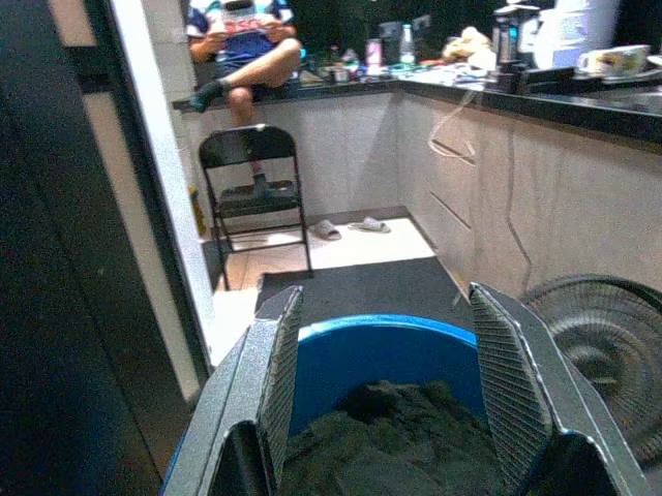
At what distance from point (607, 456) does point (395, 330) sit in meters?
0.321

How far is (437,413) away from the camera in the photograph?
37.8cm

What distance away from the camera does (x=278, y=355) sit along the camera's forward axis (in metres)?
0.081

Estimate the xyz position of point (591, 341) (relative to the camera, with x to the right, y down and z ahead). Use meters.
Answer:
(0.396, 0.145, 0.648)

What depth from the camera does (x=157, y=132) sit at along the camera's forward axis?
102.5 centimetres

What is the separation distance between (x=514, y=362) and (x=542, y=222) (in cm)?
107.0

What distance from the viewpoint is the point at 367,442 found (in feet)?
1.197

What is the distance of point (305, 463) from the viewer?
364 millimetres

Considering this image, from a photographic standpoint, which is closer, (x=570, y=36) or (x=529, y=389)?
(x=529, y=389)

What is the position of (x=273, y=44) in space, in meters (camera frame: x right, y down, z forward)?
(-0.267, -0.885, 1.822)

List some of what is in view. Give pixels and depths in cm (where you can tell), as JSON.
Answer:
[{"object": "folding chair", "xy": [253, 197]}, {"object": "long dark-topped desk", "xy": [538, 98], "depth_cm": 97.7}]

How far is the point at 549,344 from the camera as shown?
0.262 feet

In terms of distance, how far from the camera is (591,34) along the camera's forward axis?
4.108ft

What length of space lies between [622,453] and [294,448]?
361mm

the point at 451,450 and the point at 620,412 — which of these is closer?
the point at 451,450

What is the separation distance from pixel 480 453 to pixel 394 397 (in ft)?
0.282

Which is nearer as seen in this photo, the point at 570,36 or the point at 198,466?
the point at 198,466

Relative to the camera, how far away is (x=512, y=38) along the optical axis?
4.942ft
